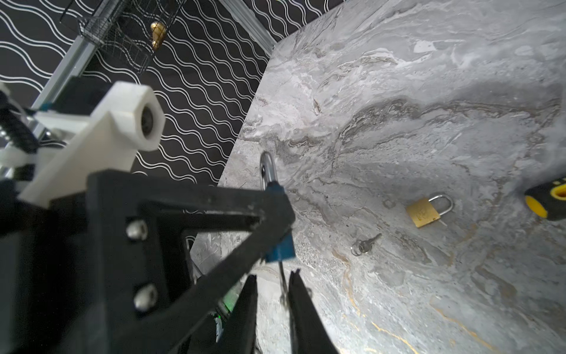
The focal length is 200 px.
Input: Annotating this image, I draw a line starting at the brass padlock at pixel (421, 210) and ending at the gripper. Does it head left or right?
a. left
b. right
Output: a. left
Input: To centre the brass padlock in the shot, which way should the camera pan, left or right?
a. right
b. left
Output: a. right
